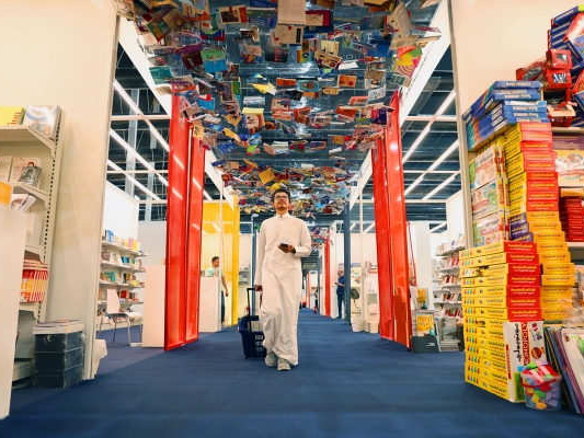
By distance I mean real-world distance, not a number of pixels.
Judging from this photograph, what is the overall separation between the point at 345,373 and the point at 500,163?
2015mm

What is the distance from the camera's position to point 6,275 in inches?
88.6

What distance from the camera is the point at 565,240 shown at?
9.56ft

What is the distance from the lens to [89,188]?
11.7ft

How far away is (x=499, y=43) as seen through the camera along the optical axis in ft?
11.9

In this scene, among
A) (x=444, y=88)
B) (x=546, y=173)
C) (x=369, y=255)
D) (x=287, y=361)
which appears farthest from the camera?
(x=369, y=255)

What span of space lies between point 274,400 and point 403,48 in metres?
3.67

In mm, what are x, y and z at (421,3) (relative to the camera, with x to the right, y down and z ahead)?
(1248, -2077, 4193)

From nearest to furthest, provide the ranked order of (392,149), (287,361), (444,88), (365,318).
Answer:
(287,361) < (392,149) < (444,88) < (365,318)

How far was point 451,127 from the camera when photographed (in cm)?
907

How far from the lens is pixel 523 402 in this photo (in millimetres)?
2460

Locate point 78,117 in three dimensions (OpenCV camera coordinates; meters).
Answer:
(-1.81, -0.86, 3.72)

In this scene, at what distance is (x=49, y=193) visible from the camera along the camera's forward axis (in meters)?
3.51

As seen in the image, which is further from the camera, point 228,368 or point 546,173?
point 228,368

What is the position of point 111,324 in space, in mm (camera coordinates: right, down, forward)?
(-4164, 2437, 10095)

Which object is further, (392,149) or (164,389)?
(392,149)

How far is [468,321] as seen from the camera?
10.1ft

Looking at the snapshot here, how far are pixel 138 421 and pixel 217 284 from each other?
650 centimetres

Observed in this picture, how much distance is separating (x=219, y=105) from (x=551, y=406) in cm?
560

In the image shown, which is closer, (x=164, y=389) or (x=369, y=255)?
(x=164, y=389)

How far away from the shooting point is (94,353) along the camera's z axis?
3393 millimetres

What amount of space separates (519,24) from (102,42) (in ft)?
11.8

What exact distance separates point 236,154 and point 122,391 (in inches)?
272
